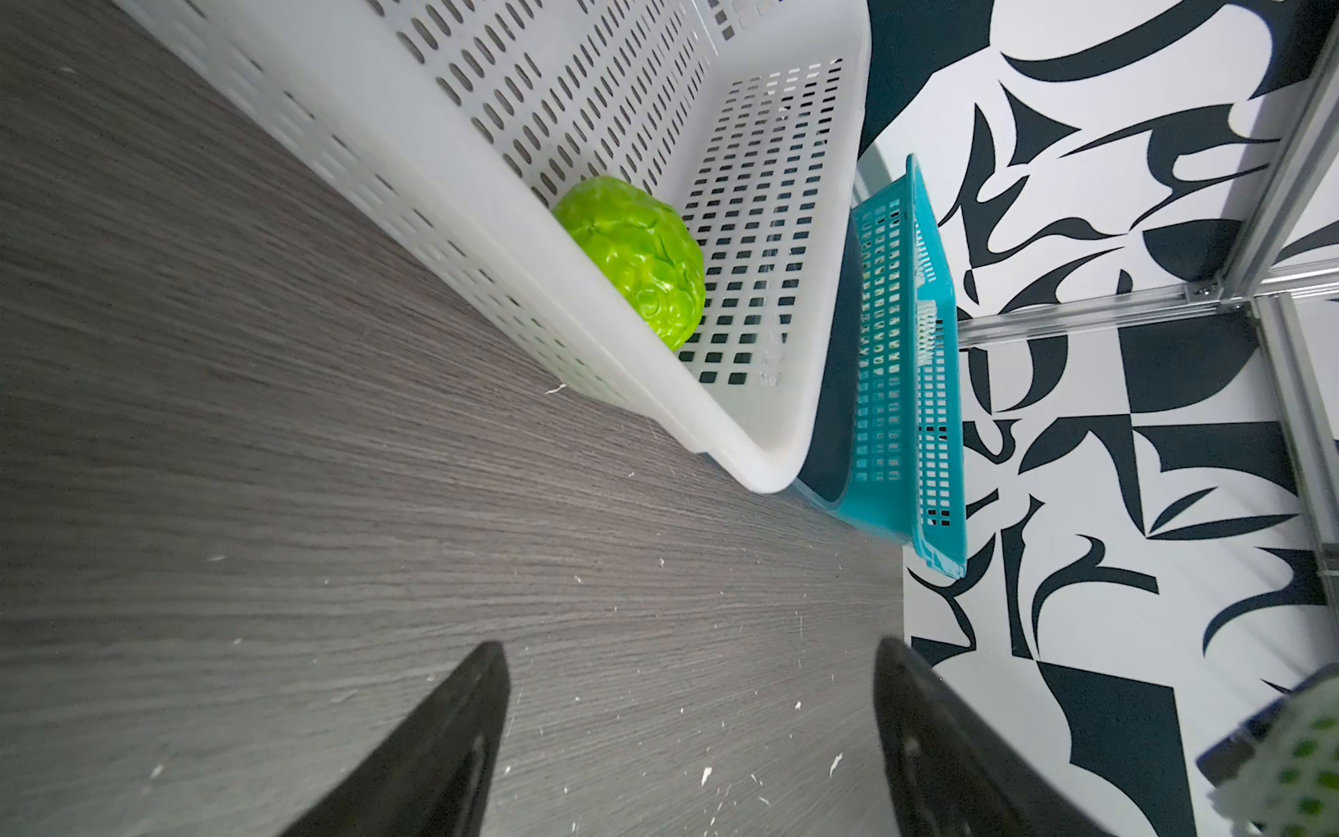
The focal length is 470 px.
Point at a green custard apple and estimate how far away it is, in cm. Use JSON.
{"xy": [625, 228], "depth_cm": 16.9}
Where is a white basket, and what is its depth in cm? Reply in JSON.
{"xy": [425, 100], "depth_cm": 7.4}
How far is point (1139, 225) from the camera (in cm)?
57.9
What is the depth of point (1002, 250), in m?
0.651
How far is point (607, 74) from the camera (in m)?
0.253
